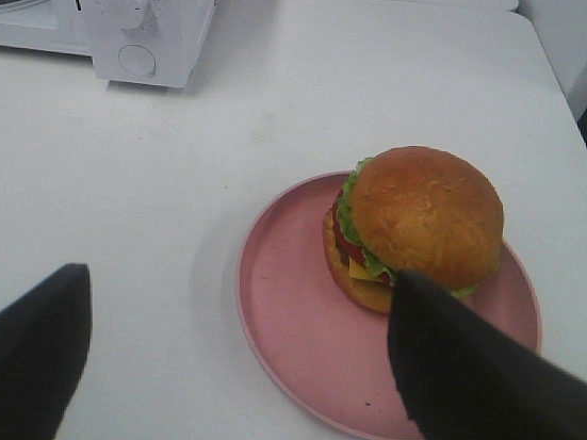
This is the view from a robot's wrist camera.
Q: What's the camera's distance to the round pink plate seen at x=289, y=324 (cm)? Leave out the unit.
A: 36.9
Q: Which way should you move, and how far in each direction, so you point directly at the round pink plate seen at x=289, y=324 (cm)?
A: right by 3.4, down by 16.2
